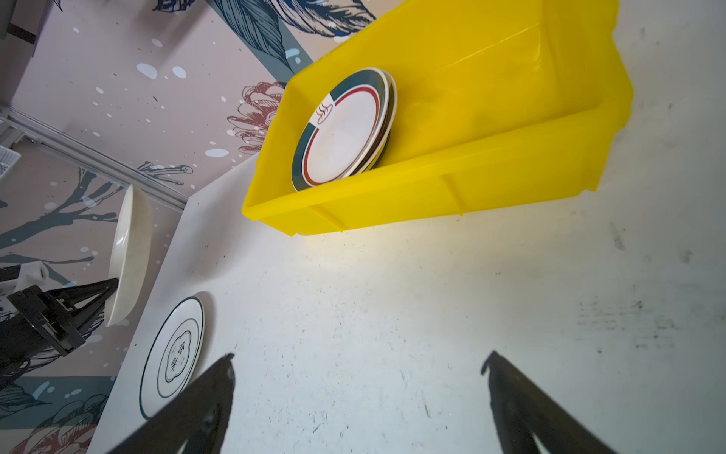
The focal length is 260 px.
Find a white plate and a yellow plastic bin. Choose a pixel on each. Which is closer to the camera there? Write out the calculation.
White plate: pixel (132, 240), depth ≈ 33.2 cm
Yellow plastic bin: pixel (515, 90), depth ≈ 28.0 cm
Comparison: 28.0 < 33.2
Closer to the camera: yellow plastic bin
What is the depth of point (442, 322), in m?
0.232
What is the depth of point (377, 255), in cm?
30.1
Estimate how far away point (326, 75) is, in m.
0.396
